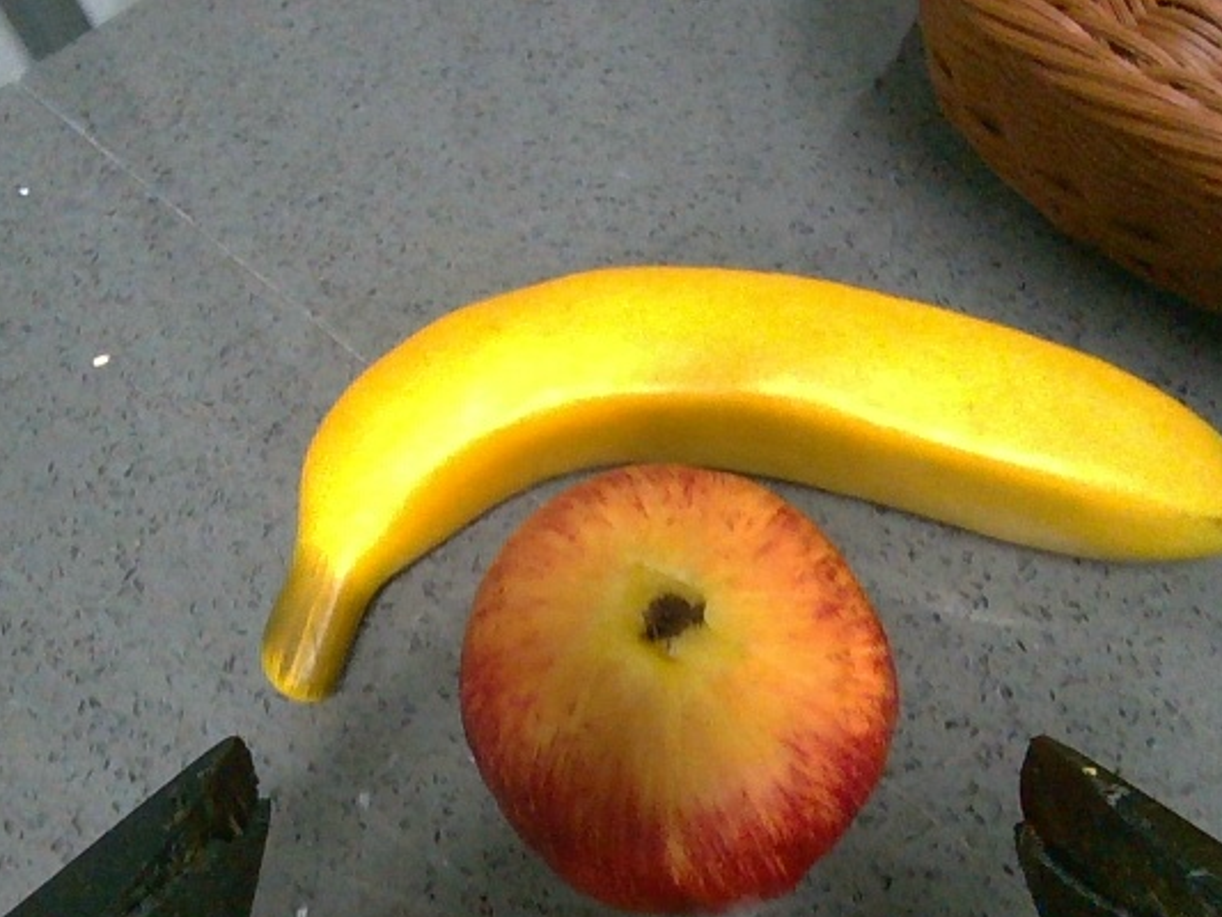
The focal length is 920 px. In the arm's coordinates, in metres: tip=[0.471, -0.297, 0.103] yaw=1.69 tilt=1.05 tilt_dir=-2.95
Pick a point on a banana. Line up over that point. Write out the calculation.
Banana: pixel (723, 397)
Where the gripper would land: (623, 799)
Gap right in the image: about 0.022 m
Gap up in the image: about 0.082 m
Image right, in the arm's axes = (cos(yaw), sin(yaw)) = (cos(1.69), sin(1.69)) = (-0.119, 0.993)
Image up, in the arm's axes = (-sin(yaw), cos(yaw)) = (-0.993, -0.119)
Move = gap right * image right + gap up * image up = 0.022 * (-0.119, 0.993) + 0.082 * (-0.993, -0.119) = (-0.084, 0.012) m
Target = tip + move = (0.471, -0.297) + (-0.084, 0.012) = (0.387, -0.285) m
Length of the move = sqrt((-0.084)^2 + 0.012^2) = 0.085 m
Lined up already (within 0.02 m)? 0.085 >= 0.02, so no
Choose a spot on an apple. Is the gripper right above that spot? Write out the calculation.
Apple: pixel (677, 686)
Where the gripper would land: (623, 799)
Gap right in the image: about 0.008 m
Gap up in the image: about 0.014 m
Image right, in the arm's axes = (cos(yaw), sin(yaw)) = (cos(1.69), sin(1.69)) = (-0.119, 0.993)
Image up, in the arm's axes = (-sin(yaw), cos(yaw)) = (-0.993, -0.119)
Move = gap right * image right + gap up * image up = 0.008 * (-0.119, 0.993) + 0.014 * (-0.993, -0.119) = (-0.015, 0.006) m
Target = tip + move = (0.471, -0.297) + (-0.015, 0.006) = (0.456, -0.291) m
Length of the move = sqrt((-0.015)^2 + 0.006^2) = 0.016 m
Lined up (within 0.02 m)? 0.016 < 0.02, so yes
